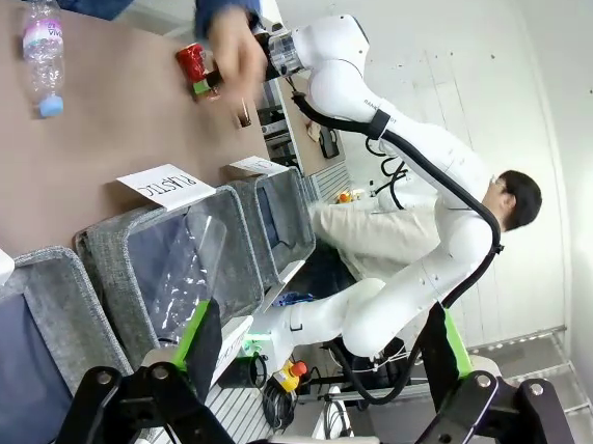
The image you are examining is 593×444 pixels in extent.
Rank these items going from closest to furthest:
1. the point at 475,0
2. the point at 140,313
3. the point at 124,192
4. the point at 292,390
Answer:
1. the point at 140,313
2. the point at 124,192
3. the point at 292,390
4. the point at 475,0

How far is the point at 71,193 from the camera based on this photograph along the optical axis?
43.2 centimetres

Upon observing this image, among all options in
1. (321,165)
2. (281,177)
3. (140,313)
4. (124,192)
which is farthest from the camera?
(321,165)

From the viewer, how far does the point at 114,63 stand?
53.9 centimetres

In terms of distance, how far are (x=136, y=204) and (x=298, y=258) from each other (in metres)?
0.47

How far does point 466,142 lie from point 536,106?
0.74 meters

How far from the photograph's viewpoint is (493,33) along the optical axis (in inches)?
104.43

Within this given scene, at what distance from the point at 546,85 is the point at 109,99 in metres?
3.29

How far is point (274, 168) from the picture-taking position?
2.780 feet

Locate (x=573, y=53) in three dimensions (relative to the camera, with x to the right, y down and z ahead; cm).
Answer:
(192.9, -117.3, 192.2)

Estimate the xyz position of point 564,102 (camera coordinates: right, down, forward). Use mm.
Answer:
(2109, -943, 2332)

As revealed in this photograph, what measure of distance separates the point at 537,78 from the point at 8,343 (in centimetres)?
361.8

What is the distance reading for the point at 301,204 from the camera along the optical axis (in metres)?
0.97

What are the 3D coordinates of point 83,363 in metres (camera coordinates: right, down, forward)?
(-0.242, 0.161, 0.361)

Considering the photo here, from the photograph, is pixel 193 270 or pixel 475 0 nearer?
pixel 193 270

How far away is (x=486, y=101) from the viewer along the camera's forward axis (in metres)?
2.88

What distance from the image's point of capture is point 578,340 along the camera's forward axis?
2.81m

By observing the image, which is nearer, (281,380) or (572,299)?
(281,380)

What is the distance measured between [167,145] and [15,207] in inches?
13.16

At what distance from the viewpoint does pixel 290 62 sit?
664 millimetres

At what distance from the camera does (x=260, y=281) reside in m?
0.67

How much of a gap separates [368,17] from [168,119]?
2.95 m

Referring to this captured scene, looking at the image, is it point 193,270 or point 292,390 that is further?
point 292,390
